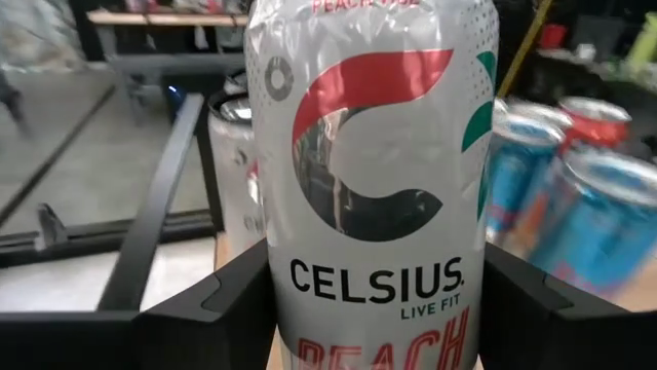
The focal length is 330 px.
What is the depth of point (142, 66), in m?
2.642
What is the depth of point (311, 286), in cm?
7.2
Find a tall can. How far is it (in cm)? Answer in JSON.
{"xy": [371, 70], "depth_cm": 5.9}
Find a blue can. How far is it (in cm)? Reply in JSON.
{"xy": [598, 227], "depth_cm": 15.8}
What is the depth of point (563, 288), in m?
0.068
